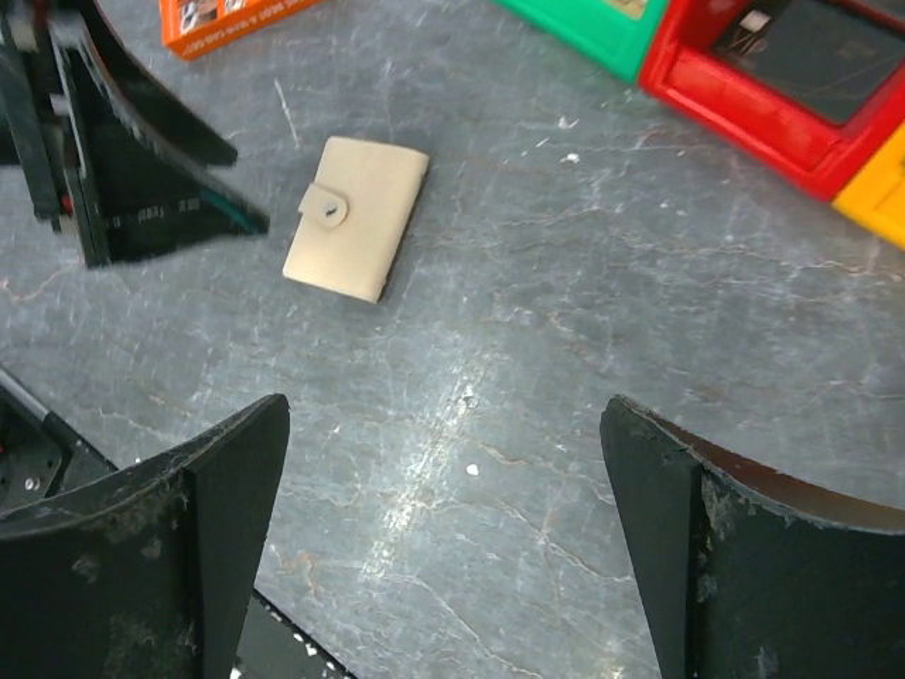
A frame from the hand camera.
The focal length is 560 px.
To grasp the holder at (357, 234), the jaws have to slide left.
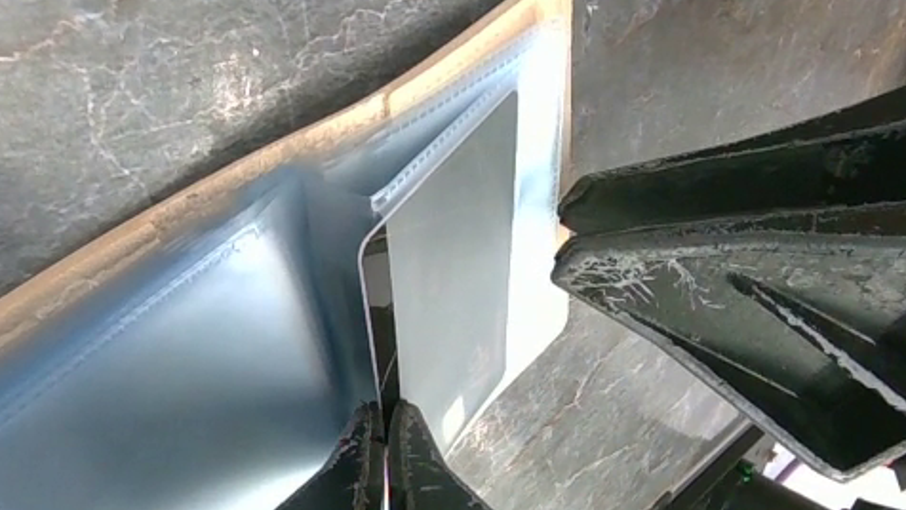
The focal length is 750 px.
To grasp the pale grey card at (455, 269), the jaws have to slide right.
